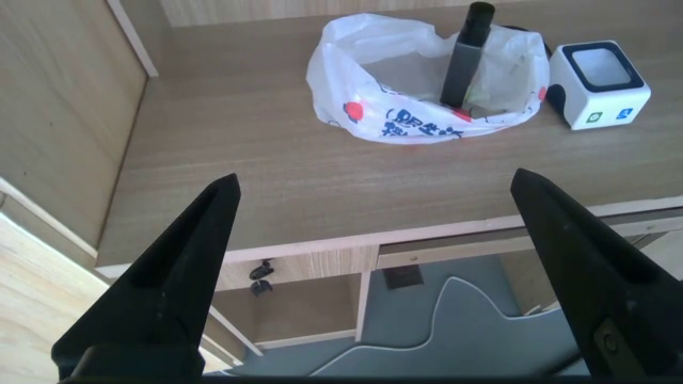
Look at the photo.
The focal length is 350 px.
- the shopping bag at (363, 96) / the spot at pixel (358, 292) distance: 424 millimeters.
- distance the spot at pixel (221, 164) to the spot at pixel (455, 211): 295 millimeters.
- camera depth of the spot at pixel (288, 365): 959 millimeters.
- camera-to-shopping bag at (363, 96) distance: 401 millimeters.
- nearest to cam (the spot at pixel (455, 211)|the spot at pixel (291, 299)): The spot at pixel (455, 211).
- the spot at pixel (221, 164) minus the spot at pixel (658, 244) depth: -215 millimeters.
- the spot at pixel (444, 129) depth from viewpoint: 413 millimeters.
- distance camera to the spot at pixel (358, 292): 701 millimeters.
